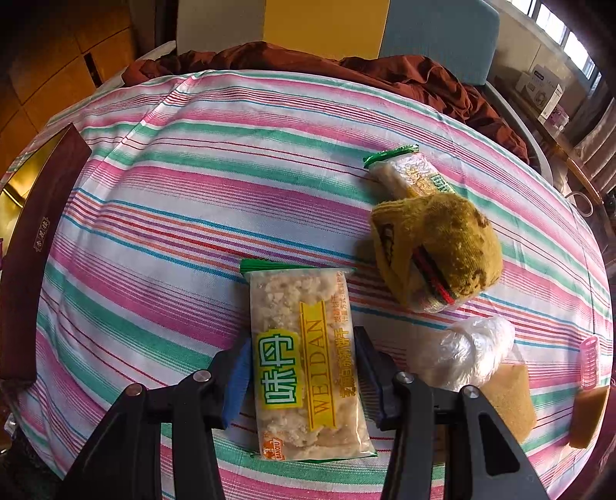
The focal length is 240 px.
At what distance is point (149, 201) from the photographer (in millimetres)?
146

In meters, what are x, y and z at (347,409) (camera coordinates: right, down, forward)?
(0.019, 0.063, 0.090)

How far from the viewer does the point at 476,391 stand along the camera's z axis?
0.200ft

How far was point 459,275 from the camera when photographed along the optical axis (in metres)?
0.09

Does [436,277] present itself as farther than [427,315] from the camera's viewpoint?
No

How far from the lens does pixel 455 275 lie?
8.7 centimetres

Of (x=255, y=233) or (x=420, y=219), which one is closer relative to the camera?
(x=420, y=219)

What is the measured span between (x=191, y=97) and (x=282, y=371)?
12.38 inches

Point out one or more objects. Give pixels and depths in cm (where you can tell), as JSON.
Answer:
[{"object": "crumpled clear plastic bag", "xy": [470, 350]}, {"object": "clear Weidan cracker packet", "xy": [304, 369]}, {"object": "yellow knitted sock", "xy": [435, 250], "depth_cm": 9.4}, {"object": "pink hair roller", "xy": [589, 362]}, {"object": "striped tablecloth", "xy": [173, 200], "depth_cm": 14.7}]

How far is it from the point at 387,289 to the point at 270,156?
129 mm

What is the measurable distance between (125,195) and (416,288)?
21.6 cm

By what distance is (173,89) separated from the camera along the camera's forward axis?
21.6 centimetres

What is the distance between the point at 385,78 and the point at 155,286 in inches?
17.60

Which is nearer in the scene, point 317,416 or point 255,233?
point 317,416

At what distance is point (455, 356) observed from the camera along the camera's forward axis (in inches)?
3.44

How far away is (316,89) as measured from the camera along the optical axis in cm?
21.6

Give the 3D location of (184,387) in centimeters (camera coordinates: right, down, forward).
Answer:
(-4.1, 4.2, 6.7)

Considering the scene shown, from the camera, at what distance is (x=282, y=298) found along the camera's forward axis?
0.361 ft
